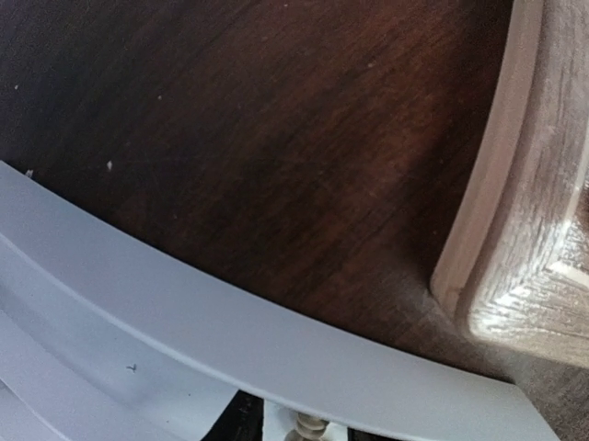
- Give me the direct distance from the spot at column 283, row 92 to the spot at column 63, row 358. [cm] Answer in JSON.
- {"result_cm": 15.3}
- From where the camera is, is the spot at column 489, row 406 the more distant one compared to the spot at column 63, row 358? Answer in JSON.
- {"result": false}
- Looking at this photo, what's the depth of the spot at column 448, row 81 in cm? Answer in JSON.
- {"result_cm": 7.8}
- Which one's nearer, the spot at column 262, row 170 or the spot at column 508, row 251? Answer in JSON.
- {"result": "spot at column 508, row 251"}
